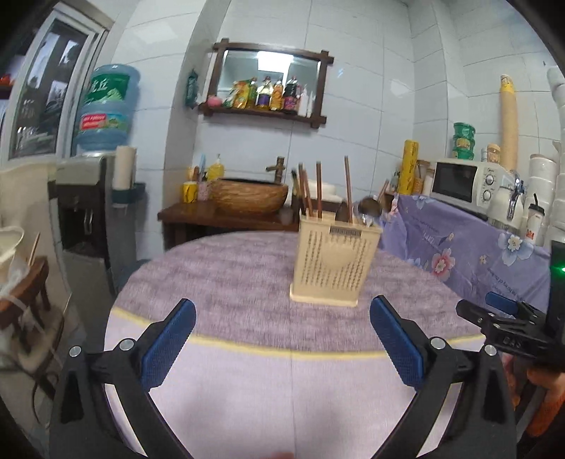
Query: Quick one: is the woven basin under 8 inches wide? True or false?
Result: True
Query: Please, the length of the woven basin? Measure in inches.
Result: Roughly 13.6 inches
Query: How far away does the microwave sit from the point where this was shot? Measure in inches.
Result: Roughly 29.4 inches
